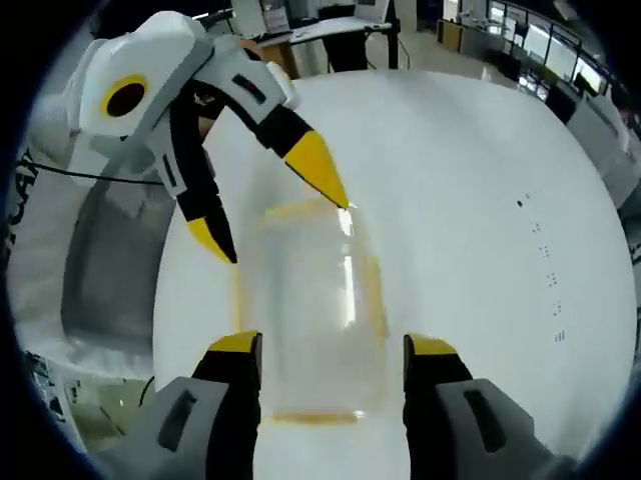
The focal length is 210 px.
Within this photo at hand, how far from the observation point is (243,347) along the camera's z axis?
9.0 cm

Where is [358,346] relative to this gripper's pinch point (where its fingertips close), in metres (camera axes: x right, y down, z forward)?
(0.018, 0.049, 0.069)

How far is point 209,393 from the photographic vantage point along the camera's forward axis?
0.166ft

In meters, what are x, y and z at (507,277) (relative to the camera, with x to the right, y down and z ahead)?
(0.221, 0.042, 0.192)

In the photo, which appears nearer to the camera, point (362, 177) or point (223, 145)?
point (362, 177)

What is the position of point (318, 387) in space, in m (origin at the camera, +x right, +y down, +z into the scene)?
(-0.010, 0.150, 0.184)

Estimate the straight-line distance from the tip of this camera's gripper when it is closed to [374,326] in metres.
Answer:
0.09

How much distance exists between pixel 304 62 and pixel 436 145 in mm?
2155

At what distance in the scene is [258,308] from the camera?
0.23 m

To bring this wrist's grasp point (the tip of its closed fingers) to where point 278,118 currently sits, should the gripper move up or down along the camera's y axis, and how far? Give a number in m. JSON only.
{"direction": "up", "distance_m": 0.117}

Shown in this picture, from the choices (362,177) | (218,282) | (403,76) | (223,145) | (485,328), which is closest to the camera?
(485,328)

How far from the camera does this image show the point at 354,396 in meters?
0.17

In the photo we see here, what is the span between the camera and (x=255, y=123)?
8.8 cm

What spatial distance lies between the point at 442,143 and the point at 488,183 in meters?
0.10

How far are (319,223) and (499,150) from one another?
36.5 cm

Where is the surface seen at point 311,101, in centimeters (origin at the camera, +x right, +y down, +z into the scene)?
(-3.8, -32.1, 39.8)

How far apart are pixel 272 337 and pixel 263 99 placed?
0.22 m

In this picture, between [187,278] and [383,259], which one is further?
[187,278]

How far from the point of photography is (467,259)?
213mm

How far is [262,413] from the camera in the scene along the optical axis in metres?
0.17

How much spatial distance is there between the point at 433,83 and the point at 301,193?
0.49 m

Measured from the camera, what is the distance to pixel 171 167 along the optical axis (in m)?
0.12

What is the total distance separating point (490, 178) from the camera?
0.827ft

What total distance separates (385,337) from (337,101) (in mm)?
446

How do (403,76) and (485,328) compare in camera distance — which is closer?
(485,328)

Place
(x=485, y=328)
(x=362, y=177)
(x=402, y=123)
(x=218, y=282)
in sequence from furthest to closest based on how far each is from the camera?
(x=402, y=123) > (x=362, y=177) > (x=218, y=282) > (x=485, y=328)

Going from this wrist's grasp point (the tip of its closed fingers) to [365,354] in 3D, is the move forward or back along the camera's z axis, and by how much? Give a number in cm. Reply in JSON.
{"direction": "forward", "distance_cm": 6.5}
